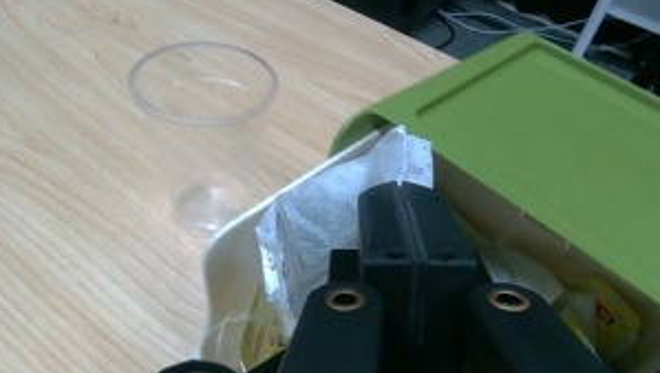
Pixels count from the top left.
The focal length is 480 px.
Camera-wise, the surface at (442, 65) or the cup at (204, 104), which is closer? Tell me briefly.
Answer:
The cup at (204, 104) is nearer the lens.
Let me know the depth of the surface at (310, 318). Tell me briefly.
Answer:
2.7 in or so.
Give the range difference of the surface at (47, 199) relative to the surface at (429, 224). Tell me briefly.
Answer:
7.8 in more distance.
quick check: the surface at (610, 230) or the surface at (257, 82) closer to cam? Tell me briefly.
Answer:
That would be the surface at (610, 230).
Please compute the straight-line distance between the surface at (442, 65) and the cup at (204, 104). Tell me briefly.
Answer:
They're about 10.6 in apart.
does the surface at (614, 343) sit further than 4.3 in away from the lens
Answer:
Yes.
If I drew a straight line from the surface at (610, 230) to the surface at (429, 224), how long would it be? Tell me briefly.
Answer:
Approximately 3.6 in.
